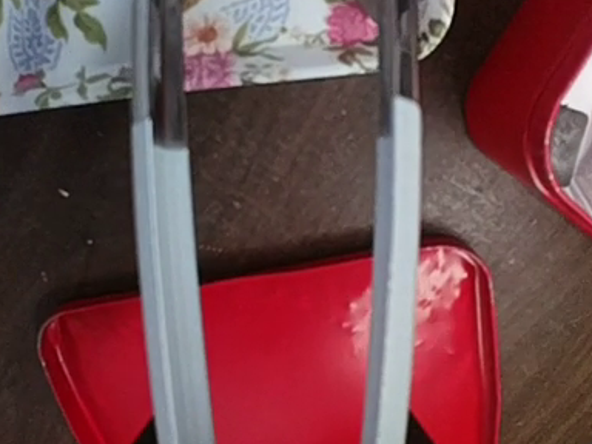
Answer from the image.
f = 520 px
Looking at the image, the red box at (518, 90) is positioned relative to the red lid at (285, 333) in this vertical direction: up.
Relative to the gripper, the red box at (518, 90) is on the right.
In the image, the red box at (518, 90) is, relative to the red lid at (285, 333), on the right.
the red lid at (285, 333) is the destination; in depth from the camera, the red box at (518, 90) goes farther
